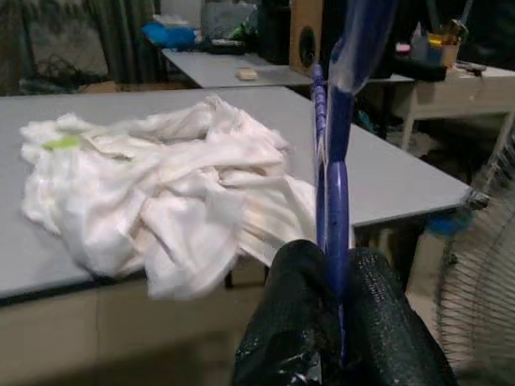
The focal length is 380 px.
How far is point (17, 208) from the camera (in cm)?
41.7
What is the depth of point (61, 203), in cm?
38.3
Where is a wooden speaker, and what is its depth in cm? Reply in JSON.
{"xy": [308, 51], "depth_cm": 113.9}
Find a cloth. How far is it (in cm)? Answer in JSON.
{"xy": [174, 193], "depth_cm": 36.8}
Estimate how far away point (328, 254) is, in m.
0.083
